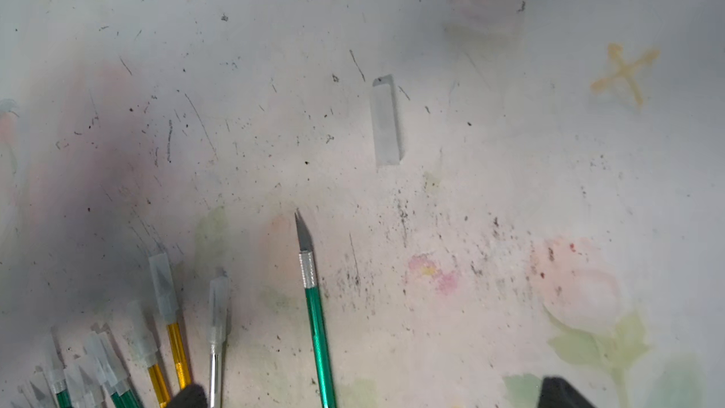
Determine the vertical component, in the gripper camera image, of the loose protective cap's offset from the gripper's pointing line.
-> up 19 mm
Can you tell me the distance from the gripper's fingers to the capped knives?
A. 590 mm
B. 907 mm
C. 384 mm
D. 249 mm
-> D. 249 mm
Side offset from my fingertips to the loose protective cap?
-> right 12 mm
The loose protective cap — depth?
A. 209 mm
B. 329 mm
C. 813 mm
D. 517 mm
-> A. 209 mm
